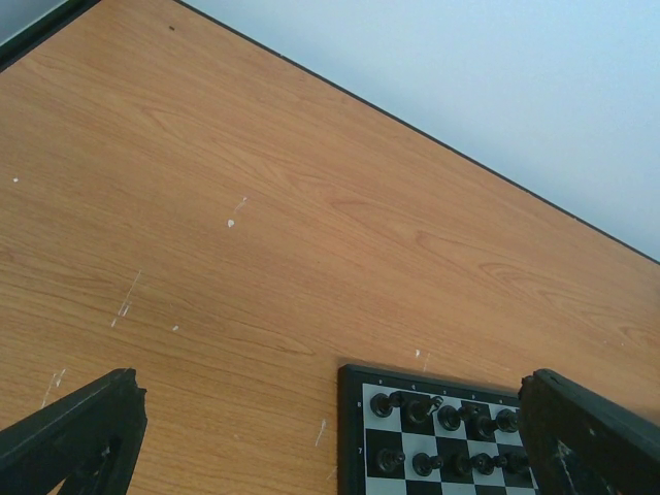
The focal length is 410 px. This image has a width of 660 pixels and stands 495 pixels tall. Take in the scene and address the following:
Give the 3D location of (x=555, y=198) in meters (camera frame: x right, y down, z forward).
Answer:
(0.385, -0.085, 0.675)

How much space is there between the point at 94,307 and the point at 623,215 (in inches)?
30.80

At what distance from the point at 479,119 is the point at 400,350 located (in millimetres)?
391

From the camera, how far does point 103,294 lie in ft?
0.915

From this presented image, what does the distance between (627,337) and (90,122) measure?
678 millimetres

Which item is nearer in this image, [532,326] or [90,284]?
[90,284]

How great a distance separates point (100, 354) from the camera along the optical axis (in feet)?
0.849

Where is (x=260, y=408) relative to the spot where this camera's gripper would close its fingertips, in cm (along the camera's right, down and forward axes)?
(-4.8, 7.8, 18.9)

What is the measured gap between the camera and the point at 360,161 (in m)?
0.484

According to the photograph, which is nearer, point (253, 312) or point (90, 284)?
point (90, 284)

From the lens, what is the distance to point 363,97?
591 mm

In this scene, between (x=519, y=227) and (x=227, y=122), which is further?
(x=519, y=227)

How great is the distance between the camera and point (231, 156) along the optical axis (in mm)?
399

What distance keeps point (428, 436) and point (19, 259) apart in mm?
320

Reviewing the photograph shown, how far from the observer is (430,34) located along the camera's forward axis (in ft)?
1.660

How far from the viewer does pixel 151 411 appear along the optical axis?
0.253 meters

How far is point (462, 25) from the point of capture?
0.491m

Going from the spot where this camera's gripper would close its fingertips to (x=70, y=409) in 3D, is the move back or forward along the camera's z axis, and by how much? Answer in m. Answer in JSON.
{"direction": "back", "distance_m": 0.025}

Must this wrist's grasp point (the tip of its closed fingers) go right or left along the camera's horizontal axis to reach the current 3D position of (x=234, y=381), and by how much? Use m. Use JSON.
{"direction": "left", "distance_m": 0.067}

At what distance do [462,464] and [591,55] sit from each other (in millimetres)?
496

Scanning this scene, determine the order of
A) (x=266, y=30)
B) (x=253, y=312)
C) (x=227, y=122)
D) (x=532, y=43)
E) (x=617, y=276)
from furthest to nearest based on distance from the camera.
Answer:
(x=617, y=276) > (x=266, y=30) > (x=532, y=43) > (x=227, y=122) > (x=253, y=312)

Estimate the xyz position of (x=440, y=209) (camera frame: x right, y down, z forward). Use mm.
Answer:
(142, -48, 502)

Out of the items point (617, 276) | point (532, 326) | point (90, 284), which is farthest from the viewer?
point (617, 276)

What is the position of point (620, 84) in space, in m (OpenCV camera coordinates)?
(0.377, -0.211, 0.511)

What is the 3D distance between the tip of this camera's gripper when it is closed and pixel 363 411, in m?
0.222

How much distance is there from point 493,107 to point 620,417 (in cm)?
58.1

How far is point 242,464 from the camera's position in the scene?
260mm
